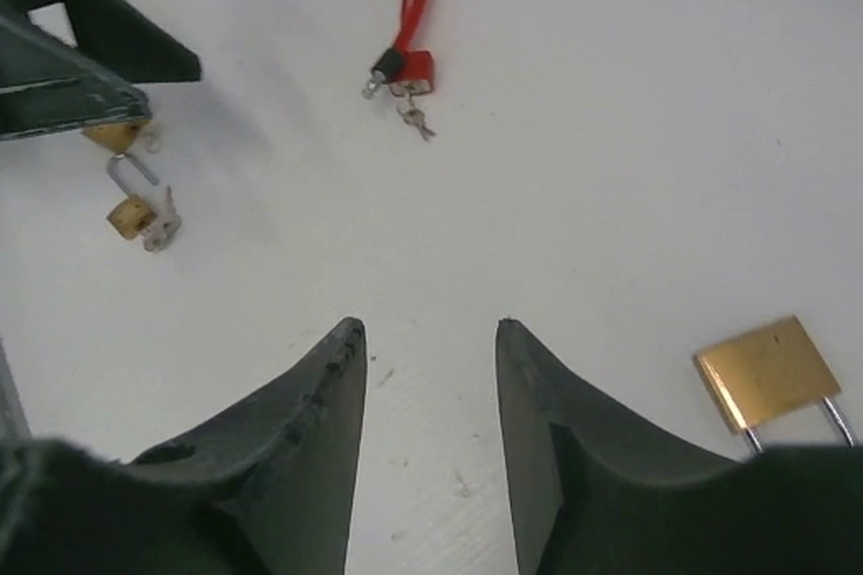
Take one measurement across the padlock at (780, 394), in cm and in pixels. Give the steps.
Actual size ≈ 6.8 cm
Edges: (725, 417), (834, 374)
Apparent size = √((834 - 725)² + (417 - 374)²) = 117 px
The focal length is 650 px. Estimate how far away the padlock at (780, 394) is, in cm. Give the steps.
Distance from the camera = focal length × actual size / apparent size = 650 × 6.8 / 117 = 37.8 cm
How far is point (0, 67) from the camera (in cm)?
31.2
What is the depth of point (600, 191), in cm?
45.9
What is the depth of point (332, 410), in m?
0.10
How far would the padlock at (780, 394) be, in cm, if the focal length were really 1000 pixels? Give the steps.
Distance from the camera = focal length × actual size / apparent size = 1000 × 6.8 / 117 = 58.1 cm
